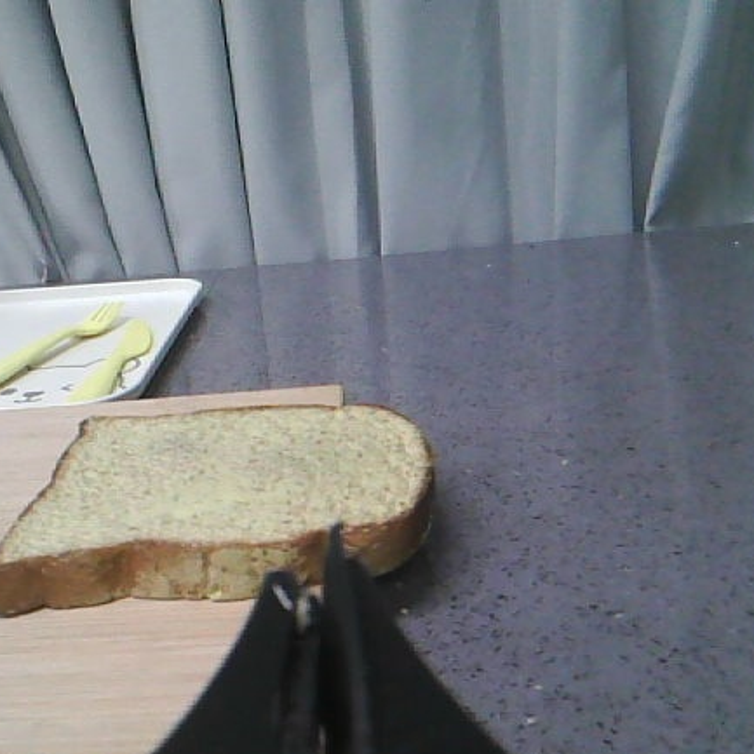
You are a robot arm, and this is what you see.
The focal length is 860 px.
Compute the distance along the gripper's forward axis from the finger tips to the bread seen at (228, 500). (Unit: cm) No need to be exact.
~16 cm

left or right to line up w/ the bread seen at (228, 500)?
Left

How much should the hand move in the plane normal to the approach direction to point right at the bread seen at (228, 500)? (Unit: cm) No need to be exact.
3 cm left, 6 cm down

